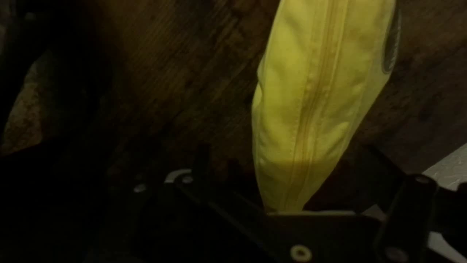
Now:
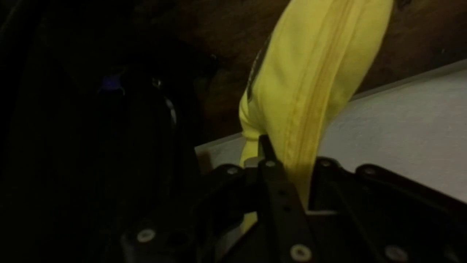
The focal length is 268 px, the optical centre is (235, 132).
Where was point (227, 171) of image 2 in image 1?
moved
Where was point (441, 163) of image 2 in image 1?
out of view
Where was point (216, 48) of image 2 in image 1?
[234, 173]
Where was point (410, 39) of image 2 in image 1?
out of view
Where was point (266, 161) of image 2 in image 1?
moved
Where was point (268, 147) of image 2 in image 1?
moved
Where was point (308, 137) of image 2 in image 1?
moved
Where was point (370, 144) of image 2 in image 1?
out of view
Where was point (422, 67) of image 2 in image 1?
out of view
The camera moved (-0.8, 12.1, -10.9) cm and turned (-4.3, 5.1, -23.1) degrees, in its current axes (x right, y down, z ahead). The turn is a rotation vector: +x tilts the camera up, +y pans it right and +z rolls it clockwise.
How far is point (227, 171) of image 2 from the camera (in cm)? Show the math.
Same point in image 1: it moved, so can't triangulate
Estimated depth ≈ 12.3 cm
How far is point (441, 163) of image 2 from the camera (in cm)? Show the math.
Same point in image 1: out of view, so can't triangulate
Estimated depth ≈ 30.5 cm
